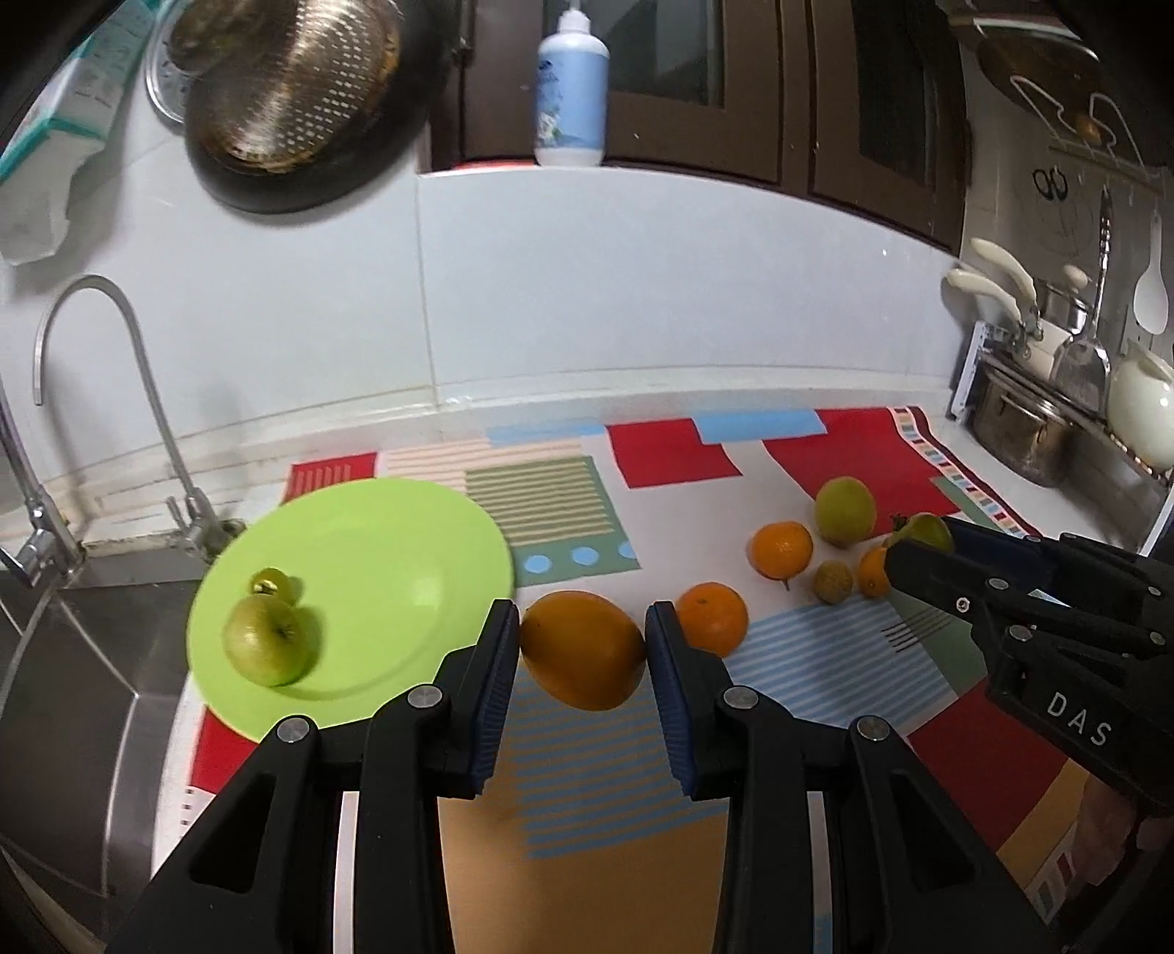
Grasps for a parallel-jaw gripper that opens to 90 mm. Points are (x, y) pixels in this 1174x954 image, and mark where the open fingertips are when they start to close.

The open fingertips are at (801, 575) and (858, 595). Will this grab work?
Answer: No

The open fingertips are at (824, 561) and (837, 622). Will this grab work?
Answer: Yes

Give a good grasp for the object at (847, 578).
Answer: [[808, 619], [829, 556]]

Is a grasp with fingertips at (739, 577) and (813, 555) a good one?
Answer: Yes

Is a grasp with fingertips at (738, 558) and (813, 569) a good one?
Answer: Yes

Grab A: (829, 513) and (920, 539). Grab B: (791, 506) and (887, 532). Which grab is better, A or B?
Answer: B

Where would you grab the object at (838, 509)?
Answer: [[791, 509], [889, 536]]

